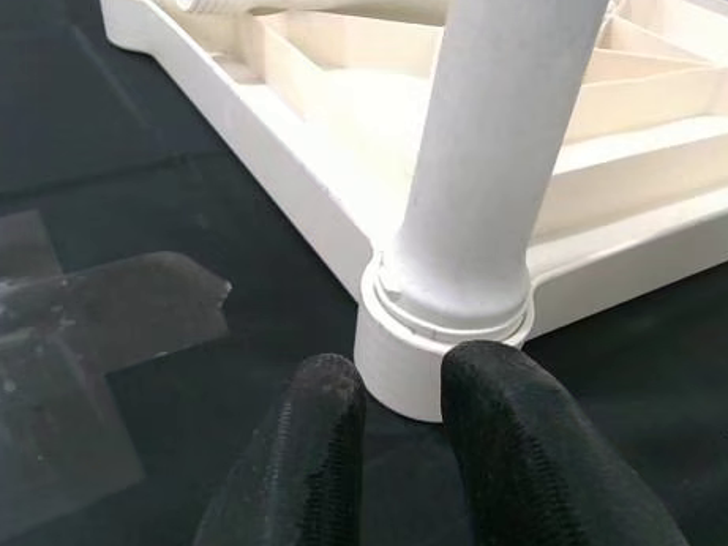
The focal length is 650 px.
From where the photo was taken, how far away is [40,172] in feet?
0.92

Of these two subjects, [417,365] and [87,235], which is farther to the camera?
[87,235]

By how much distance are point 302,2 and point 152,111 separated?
0.11 metres

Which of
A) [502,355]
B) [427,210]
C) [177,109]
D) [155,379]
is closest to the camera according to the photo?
[502,355]

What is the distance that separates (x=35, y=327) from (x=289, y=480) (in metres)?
0.18

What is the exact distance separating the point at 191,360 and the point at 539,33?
142mm

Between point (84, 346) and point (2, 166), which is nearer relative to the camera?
point (84, 346)

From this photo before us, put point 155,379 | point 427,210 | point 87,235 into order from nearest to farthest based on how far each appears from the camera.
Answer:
point 427,210, point 155,379, point 87,235

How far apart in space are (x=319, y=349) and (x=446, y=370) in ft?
0.40

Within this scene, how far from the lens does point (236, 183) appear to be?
0.29 meters

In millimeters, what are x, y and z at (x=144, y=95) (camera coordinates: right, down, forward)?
(-116, -95, 346)

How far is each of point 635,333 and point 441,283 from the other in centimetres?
11.4

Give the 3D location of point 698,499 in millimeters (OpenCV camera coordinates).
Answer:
(102, 69, 194)

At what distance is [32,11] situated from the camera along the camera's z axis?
42.3 centimetres

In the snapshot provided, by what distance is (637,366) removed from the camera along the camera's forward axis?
0.23 m

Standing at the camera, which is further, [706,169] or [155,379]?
[706,169]

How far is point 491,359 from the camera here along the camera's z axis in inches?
3.53

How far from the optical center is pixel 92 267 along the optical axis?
238 millimetres

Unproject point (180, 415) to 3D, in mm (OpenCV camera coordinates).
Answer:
(-54, 43, 191)

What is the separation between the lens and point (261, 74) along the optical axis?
0.36 meters

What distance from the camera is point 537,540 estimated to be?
63 millimetres

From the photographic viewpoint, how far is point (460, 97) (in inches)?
5.47

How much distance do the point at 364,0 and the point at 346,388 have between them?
0.35 m
